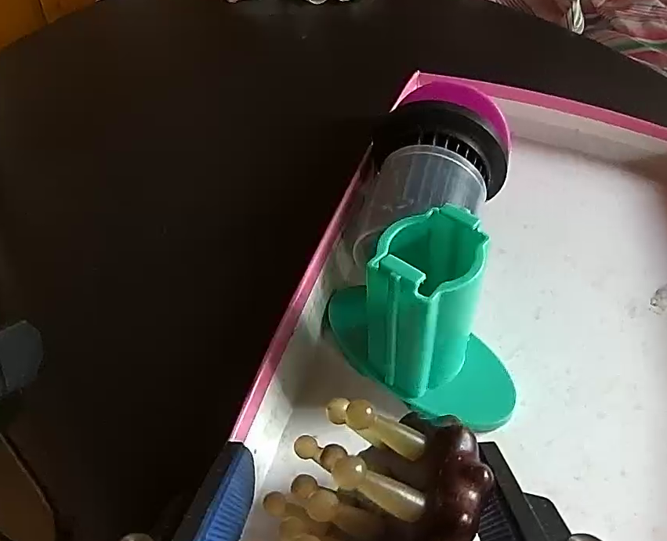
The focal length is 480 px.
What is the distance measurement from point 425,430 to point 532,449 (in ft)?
0.216

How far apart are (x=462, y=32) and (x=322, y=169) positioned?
0.262 metres

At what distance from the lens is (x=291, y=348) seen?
0.155 meters

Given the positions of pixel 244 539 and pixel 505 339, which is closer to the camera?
pixel 244 539

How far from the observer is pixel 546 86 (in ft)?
1.093

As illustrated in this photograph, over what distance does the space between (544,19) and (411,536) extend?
0.549 meters

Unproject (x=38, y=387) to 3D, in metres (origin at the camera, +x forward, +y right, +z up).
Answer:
(0.177, -0.129, -0.047)

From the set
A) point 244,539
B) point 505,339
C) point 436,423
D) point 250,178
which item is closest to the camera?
point 436,423

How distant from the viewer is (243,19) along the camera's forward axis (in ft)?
1.506

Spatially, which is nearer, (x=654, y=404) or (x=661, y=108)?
(x=654, y=404)

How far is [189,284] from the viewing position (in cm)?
21.0

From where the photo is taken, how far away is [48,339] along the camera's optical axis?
0.194 m

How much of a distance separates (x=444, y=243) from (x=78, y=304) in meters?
0.171

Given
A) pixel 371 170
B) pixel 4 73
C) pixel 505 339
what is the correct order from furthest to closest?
pixel 4 73 > pixel 371 170 > pixel 505 339

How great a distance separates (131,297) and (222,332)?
0.052 meters

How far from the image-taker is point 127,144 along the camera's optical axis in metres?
0.301

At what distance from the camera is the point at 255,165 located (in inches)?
10.52

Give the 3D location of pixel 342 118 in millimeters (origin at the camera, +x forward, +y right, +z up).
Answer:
(298, 5, 98)

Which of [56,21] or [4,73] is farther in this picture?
[56,21]

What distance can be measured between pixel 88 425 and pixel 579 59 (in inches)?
18.39

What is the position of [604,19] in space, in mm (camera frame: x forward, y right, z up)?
(519, 360, 357)

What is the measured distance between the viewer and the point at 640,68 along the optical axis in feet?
1.242

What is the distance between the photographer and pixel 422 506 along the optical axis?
8.5cm
